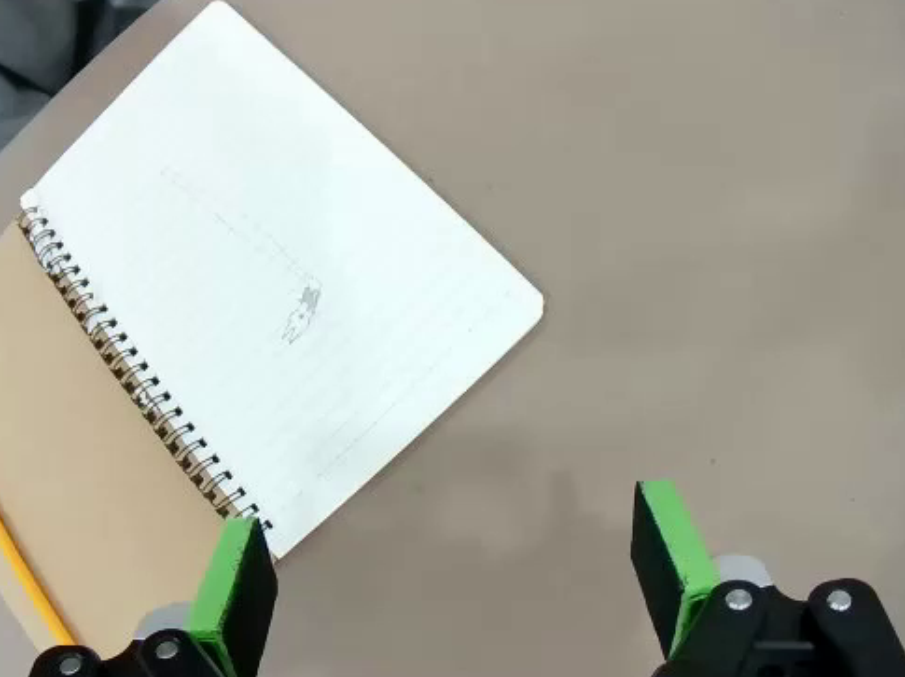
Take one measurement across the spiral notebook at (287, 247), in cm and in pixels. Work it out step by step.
Real size: about 15.1 cm
Opposite edges: (130, 405), (386, 149)
Size in pixels = sqrt((386 - 130)^2 + (405 - 149)^2) = 362 px
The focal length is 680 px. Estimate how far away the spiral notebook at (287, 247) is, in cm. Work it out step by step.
Depth = focal length * real size / size in pixels = 680 * 15.1 / 362 = 28.4 cm
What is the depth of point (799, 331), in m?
0.22
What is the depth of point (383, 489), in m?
0.25
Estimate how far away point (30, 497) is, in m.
0.28
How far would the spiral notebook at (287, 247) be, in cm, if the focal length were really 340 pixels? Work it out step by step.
Depth = focal length * real size / size in pixels = 340 * 15.1 / 362 = 14.2 cm
